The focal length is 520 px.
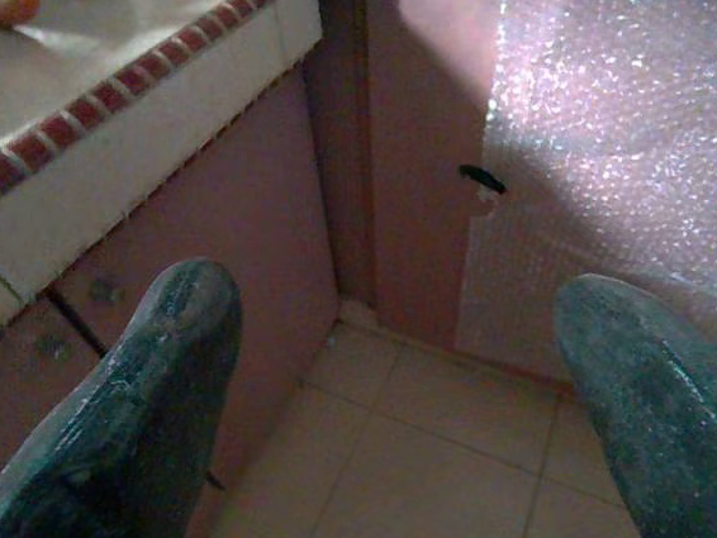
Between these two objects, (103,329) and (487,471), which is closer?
(103,329)

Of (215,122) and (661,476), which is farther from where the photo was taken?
(215,122)

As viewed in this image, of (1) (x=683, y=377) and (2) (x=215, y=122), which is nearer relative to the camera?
(1) (x=683, y=377)

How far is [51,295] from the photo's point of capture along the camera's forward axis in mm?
375

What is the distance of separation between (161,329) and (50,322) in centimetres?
36.8

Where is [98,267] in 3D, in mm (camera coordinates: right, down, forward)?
(-204, -1, 405)

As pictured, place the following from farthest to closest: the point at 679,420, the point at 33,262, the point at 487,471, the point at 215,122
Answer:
1. the point at 487,471
2. the point at 215,122
3. the point at 33,262
4. the point at 679,420

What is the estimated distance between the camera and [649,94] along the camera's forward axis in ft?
1.255

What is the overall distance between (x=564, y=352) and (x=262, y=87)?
0.415 metres

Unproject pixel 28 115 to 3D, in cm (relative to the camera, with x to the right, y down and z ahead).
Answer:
(-19.3, -8.9, 30.5)

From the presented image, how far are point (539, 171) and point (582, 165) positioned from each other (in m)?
0.043

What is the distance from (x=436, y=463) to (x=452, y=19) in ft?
2.113

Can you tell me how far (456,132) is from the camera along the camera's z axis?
52.7cm

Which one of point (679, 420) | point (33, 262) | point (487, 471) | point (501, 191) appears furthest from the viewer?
point (487, 471)

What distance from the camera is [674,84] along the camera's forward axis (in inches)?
14.48

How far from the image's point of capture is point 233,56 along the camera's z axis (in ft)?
1.338

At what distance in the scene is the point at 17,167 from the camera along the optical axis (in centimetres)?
28.0

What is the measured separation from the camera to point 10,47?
1.197 feet

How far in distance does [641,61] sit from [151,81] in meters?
0.346

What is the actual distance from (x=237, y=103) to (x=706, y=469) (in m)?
0.424

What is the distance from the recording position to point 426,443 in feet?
2.719

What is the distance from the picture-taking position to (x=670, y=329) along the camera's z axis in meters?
0.072

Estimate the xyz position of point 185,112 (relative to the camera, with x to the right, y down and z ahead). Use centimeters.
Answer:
(-12.5, -11.3, 37.5)
